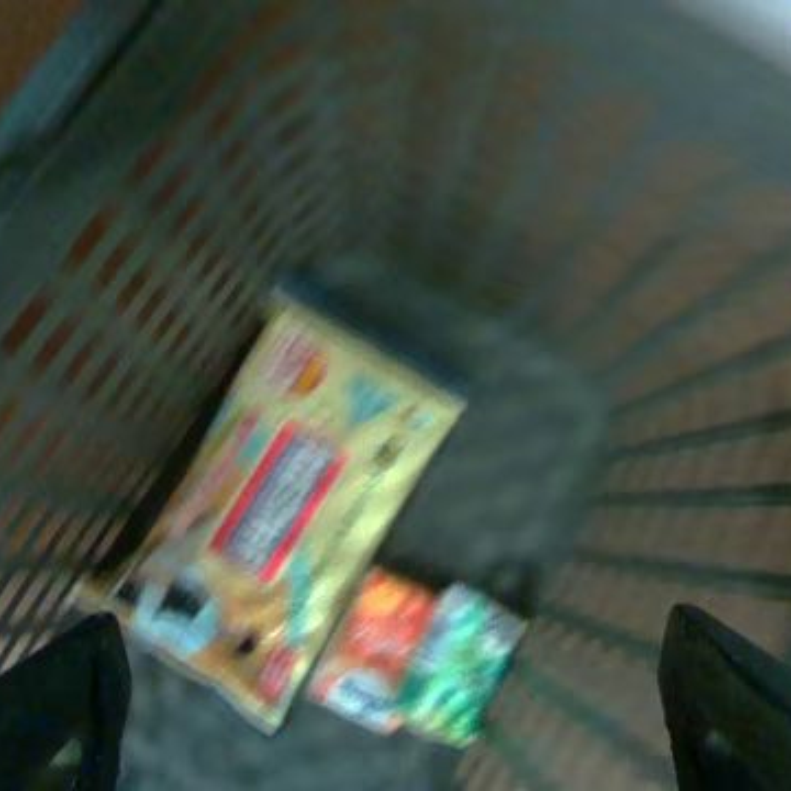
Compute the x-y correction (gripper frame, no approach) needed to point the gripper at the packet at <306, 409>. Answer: Move the gripper 48 millimetres to the left and 94 millimetres down.
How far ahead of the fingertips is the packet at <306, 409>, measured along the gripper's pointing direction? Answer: Looks like 254 millimetres.
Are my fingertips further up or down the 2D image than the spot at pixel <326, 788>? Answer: The fingertips are further up in the 2D image.
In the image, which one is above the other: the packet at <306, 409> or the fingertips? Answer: In the image, the packet at <306, 409> is above the fingertips.
